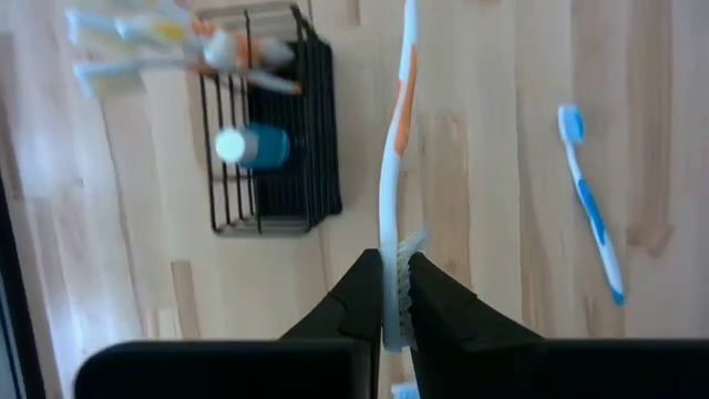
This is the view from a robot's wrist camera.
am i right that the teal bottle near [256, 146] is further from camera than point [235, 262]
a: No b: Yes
a
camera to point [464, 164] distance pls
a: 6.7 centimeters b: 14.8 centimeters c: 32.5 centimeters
c
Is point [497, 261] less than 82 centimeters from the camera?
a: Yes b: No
a
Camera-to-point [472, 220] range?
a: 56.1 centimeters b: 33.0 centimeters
b
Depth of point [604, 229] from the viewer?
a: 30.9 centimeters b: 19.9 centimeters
a
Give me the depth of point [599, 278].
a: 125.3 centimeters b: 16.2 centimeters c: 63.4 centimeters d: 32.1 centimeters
d
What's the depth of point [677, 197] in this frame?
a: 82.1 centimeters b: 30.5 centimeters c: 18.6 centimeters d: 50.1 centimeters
b
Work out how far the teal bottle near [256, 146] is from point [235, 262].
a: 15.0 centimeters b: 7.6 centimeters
a
